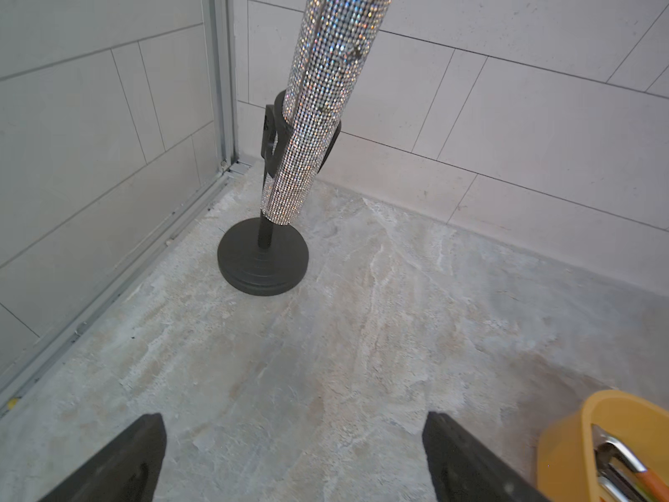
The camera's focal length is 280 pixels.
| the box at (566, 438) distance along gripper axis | 7 centimeters |
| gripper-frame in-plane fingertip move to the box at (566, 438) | right by 21 centimeters, then down by 12 centimeters |
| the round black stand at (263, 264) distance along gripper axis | 22 centimeters |
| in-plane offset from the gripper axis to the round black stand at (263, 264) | left by 4 centimeters, then down by 6 centimeters |
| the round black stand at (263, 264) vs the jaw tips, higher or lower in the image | higher |
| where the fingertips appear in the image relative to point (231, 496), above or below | above |
